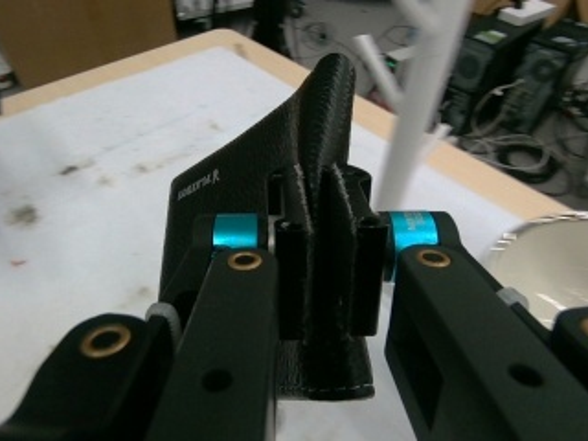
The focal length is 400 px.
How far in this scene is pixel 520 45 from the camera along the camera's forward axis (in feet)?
4.687

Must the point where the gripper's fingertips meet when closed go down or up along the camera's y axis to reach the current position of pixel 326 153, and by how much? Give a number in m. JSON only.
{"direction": "up", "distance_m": 0.026}

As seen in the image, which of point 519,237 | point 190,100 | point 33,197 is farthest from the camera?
point 190,100

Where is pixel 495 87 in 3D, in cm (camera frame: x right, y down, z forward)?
(74.7, -49.6, 150.0)

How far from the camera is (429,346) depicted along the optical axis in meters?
0.065

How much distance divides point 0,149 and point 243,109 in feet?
0.873

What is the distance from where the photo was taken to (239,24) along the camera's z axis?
1.977 metres

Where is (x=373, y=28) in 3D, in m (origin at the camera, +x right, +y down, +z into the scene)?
(0.452, -1.091, 2.272)

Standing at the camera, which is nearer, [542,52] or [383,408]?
[383,408]

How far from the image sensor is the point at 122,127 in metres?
0.447

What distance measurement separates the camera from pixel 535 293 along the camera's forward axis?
24.6 cm

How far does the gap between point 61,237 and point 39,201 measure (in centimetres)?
5.8

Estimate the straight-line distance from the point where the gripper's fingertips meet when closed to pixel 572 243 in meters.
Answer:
0.190

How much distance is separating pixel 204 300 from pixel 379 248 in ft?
0.132

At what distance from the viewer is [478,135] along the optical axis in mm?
1520

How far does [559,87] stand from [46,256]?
5.646 feet

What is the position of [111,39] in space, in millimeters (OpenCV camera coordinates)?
(-788, -780, 1686)

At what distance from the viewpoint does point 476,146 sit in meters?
1.493

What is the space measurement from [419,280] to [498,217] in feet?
1.112

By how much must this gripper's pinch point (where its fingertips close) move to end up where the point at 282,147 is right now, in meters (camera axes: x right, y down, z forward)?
(-0.009, -0.029, 0.012)

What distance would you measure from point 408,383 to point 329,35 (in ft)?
7.765

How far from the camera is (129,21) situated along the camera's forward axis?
66.69 inches

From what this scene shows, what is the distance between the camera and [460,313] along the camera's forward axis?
61 millimetres

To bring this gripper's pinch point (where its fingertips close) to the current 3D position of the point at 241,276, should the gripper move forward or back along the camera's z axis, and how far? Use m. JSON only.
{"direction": "back", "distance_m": 0.042}

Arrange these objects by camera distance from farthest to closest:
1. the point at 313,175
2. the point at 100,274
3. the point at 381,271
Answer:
the point at 100,274 → the point at 313,175 → the point at 381,271

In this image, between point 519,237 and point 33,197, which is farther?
point 33,197

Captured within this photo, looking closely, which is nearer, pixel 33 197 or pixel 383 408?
pixel 383 408
